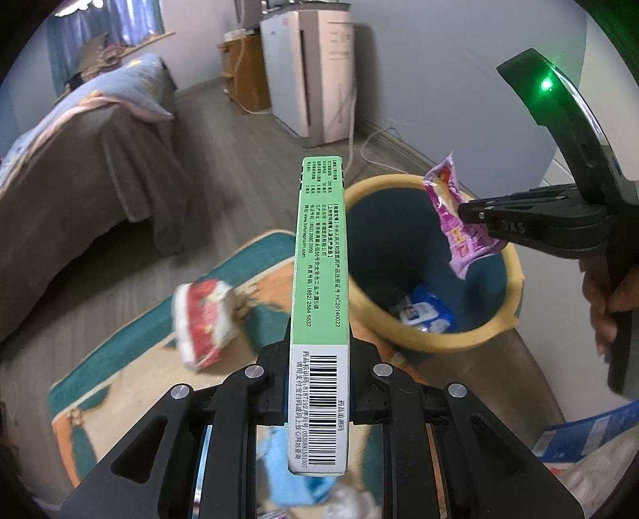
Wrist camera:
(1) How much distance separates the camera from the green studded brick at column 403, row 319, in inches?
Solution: Green studded brick not found.
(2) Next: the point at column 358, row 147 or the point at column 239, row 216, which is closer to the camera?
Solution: point at column 239, row 216
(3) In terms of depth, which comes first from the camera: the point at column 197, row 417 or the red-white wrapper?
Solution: point at column 197, row 417
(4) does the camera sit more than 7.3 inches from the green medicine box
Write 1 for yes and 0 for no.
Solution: 0
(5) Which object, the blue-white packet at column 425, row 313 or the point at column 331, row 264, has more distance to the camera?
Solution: blue-white packet at column 425, row 313
